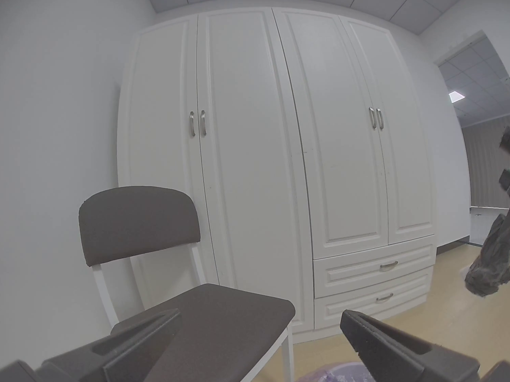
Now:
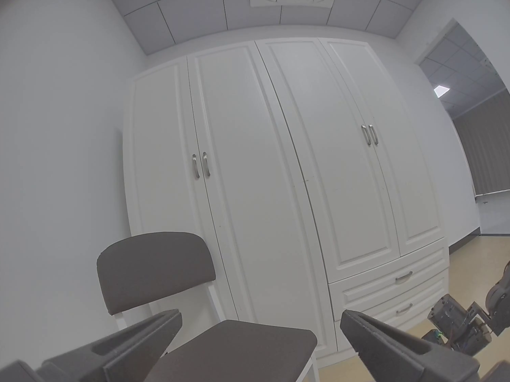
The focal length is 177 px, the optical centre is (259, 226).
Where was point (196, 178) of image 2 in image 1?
[191, 136]
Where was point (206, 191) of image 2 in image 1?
[200, 150]
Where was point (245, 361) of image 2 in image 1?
[220, 323]
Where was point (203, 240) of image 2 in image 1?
[191, 199]
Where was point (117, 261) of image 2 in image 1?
[100, 211]
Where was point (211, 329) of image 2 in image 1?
[190, 291]
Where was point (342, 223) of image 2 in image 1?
[335, 201]
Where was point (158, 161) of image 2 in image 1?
[154, 115]
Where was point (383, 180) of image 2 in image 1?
[383, 166]
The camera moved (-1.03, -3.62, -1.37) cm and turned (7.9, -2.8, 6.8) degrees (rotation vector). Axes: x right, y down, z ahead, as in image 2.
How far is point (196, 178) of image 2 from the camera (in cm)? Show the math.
Same point in image 1: (191, 136)
Lens distortion: too large to triangulate
Estimated depth ≈ 70.0 cm
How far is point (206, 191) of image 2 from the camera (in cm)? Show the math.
Same point in image 1: (200, 150)
Lens distortion: too large to triangulate
Estimated depth ≈ 70.0 cm
